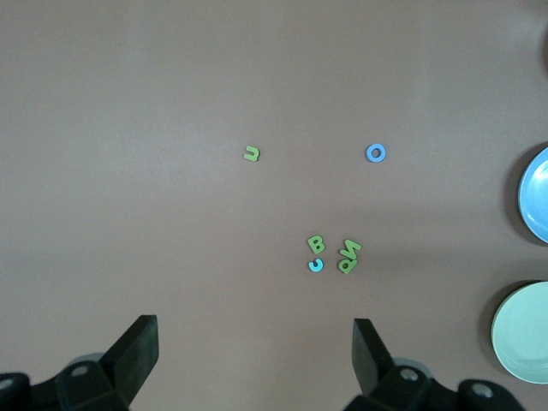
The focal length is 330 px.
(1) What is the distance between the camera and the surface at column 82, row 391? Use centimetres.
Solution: Roughly 9.4 cm from the viewpoint.
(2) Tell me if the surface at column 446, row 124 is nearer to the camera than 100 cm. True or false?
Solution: True.
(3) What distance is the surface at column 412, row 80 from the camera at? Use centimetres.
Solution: 59.5 cm or so.
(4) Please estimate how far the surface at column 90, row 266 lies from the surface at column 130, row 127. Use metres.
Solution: The distance is about 0.274 m.
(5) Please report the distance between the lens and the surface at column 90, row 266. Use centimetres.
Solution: About 62.4 cm from the camera.
